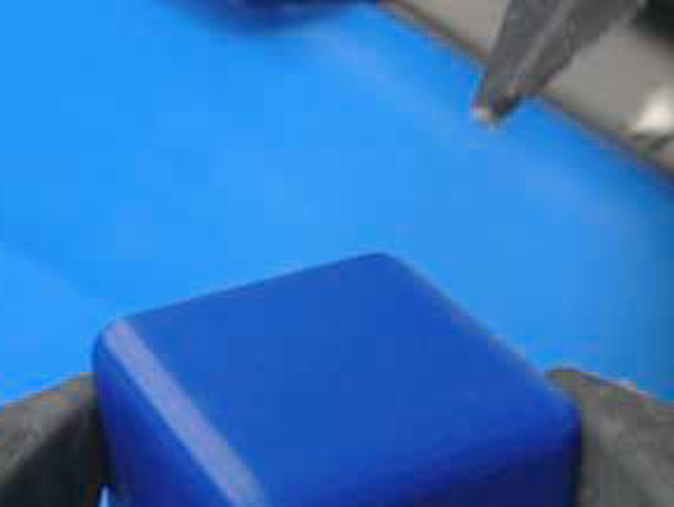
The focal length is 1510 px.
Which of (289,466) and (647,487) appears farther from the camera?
(289,466)

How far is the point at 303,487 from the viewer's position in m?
0.134

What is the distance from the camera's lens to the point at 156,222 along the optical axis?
565mm

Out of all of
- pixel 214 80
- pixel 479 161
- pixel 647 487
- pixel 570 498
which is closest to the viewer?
pixel 647 487

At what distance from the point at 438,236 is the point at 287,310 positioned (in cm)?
48.7

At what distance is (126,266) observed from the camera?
0.544 m

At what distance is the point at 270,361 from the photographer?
0.155 m

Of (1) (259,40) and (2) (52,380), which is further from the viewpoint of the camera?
(1) (259,40)

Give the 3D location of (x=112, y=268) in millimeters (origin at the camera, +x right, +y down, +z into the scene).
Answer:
(-80, 5, 539)

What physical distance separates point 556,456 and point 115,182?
438mm

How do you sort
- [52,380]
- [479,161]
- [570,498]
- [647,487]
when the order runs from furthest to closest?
[479,161] → [52,380] → [570,498] → [647,487]

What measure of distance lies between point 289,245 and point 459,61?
6.99 inches

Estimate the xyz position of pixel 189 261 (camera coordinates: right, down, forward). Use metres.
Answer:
(-0.055, 0.003, 0.563)

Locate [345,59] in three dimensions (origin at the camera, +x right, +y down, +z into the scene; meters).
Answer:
(0.004, -0.086, 0.682)

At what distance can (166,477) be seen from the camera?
0.146 metres

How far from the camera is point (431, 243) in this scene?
646 millimetres

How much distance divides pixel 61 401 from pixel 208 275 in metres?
0.419

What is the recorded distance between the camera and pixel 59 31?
59.1cm

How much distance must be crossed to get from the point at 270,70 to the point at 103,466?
0.502 m

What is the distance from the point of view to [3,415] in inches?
5.51

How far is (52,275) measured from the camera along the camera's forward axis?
523mm

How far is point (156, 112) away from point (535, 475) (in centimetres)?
47.0

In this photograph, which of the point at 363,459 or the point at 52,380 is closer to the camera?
the point at 363,459
